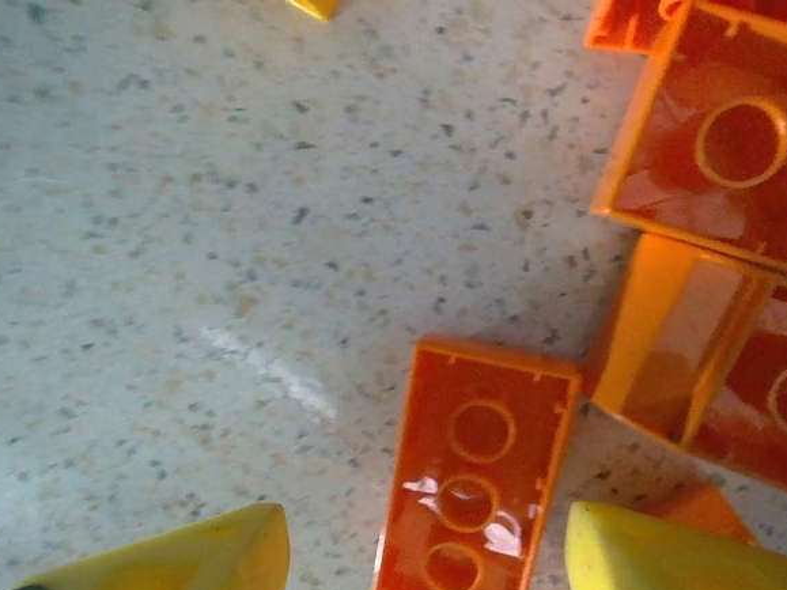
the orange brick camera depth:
109mm
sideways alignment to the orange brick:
11mm to the right
